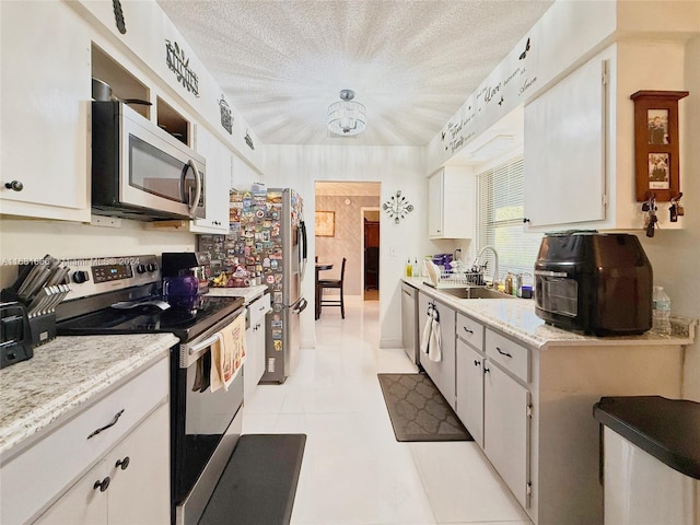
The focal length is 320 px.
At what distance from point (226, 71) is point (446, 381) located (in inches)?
113

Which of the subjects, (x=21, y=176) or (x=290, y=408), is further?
(x=290, y=408)

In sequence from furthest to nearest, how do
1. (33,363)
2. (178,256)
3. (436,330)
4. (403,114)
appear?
(403,114), (436,330), (178,256), (33,363)

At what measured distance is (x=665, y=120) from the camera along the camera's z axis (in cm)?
137

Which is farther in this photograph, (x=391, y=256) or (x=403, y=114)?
(x=391, y=256)

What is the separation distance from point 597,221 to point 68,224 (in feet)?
7.96

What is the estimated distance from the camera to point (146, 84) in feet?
5.45

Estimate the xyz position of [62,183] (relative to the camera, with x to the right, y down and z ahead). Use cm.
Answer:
(-97, -27, 108)

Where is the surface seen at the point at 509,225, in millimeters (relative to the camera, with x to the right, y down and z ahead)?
(1513, -348, 3020)

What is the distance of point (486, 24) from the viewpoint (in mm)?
1869

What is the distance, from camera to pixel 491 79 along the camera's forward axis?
238 cm

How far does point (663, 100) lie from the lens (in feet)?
4.43

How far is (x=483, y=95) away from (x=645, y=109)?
134 centimetres

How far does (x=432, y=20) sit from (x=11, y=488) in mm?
2486

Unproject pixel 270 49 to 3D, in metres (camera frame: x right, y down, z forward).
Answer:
(-0.53, -1.42, 2.12)

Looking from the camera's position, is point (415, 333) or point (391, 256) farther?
point (391, 256)

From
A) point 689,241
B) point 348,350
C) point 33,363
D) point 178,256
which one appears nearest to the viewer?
point 33,363

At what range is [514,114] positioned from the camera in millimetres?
2170

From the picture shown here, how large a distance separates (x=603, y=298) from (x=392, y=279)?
9.27 feet

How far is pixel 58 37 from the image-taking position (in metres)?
1.08

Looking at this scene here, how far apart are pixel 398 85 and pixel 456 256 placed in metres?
2.18

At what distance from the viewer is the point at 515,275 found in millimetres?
2783

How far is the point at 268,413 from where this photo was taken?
95.3 inches
